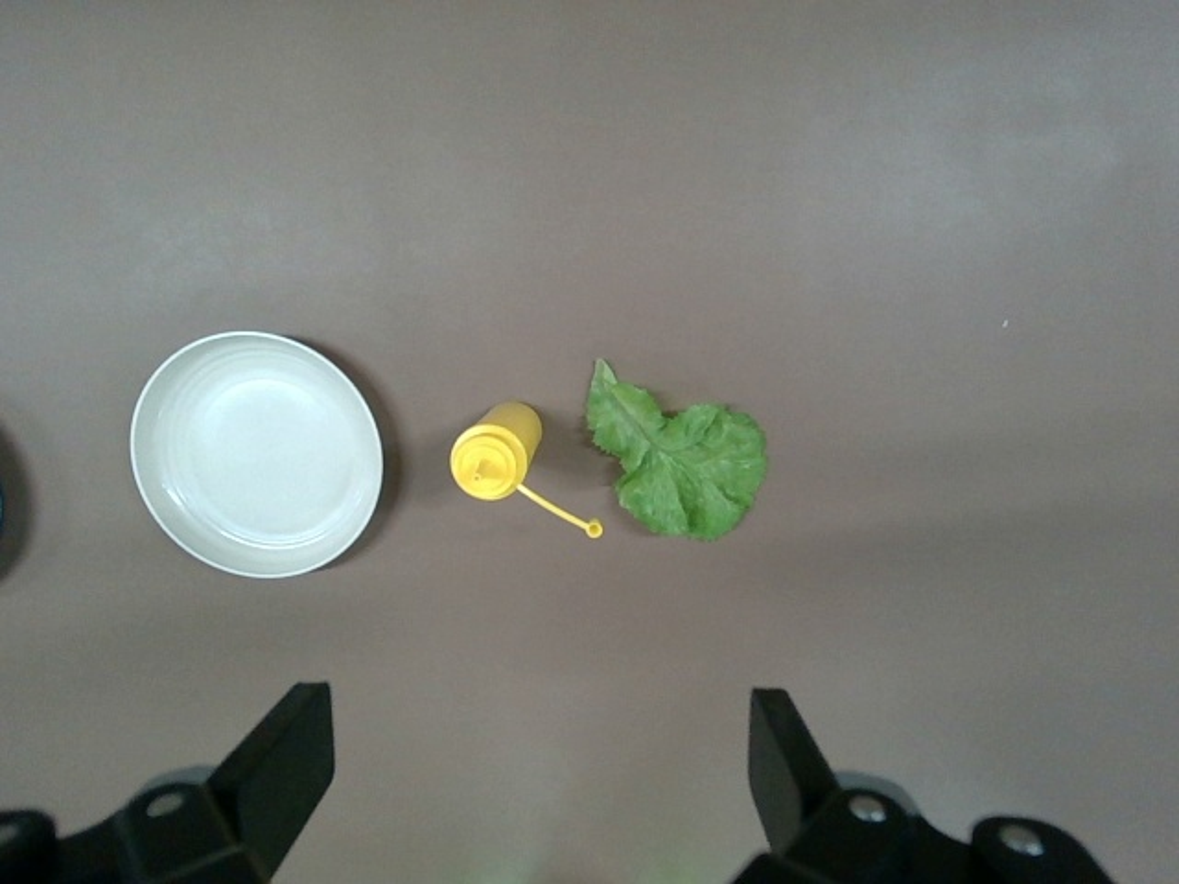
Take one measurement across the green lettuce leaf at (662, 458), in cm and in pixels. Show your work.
Actual size ≈ 14.0 cm
Opposite edges: (592, 432), (754, 493)
Size in pixels = √((754 − 592)² + (493 − 432)²) = 173 px
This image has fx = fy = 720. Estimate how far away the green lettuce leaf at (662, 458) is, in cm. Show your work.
Depth = focal length × actual size ÷ size in pixels = 720 × 14.0 ÷ 173 = 58.3 cm
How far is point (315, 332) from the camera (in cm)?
56.1
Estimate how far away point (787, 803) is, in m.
0.118
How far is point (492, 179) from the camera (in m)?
0.539
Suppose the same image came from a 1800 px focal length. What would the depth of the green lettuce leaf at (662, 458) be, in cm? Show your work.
Depth = focal length × actual size ÷ size in pixels = 1800 × 14.0 ÷ 173 = 145.7 cm
